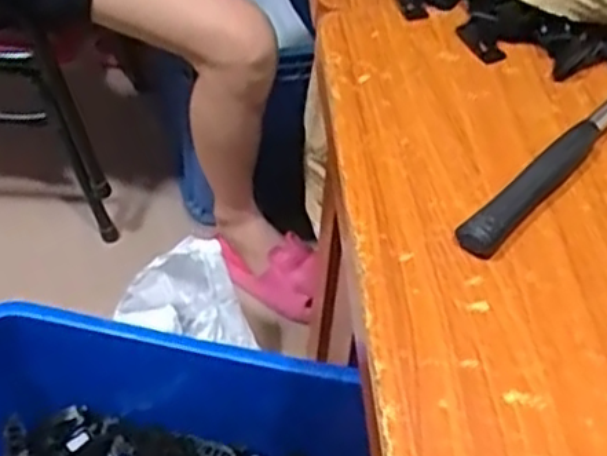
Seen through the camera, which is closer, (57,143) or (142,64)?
(57,143)

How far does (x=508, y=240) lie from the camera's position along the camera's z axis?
0.479 metres

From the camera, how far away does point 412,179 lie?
51.0 centimetres

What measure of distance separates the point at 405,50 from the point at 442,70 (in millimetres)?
33

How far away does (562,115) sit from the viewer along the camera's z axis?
56.3 centimetres

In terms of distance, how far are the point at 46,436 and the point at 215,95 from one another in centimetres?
41.6

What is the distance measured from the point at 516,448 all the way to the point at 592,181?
20.4 cm

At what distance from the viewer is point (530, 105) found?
1.853 feet

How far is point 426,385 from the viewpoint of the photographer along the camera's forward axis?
40.9 centimetres

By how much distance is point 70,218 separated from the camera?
4.115 feet

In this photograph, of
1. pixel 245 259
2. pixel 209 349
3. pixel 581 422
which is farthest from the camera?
pixel 245 259

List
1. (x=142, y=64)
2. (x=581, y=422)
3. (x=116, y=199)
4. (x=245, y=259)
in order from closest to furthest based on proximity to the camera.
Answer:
(x=581, y=422), (x=245, y=259), (x=116, y=199), (x=142, y=64)

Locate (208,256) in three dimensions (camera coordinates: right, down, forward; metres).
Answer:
(-0.108, 0.033, 0.954)

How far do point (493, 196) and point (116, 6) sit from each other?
573 mm

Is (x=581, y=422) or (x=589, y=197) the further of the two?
(x=589, y=197)

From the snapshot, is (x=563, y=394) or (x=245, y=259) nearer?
(x=563, y=394)

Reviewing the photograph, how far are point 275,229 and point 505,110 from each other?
26.22 inches

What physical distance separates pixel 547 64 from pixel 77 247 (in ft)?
2.691

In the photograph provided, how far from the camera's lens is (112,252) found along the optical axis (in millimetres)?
1253

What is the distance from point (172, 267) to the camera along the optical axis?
1056mm

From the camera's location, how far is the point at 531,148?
0.530 meters

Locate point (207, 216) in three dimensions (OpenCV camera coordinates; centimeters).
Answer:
(-15.2, -1.7, 132.8)

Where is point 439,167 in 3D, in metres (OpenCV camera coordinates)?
(0.084, -0.037, 0.518)
